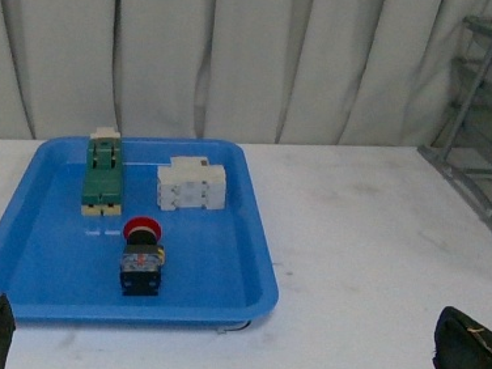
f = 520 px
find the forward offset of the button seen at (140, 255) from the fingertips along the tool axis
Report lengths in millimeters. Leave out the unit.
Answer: 309
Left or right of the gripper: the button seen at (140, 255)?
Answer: left
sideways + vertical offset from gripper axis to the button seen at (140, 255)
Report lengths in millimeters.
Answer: left 34; down 221
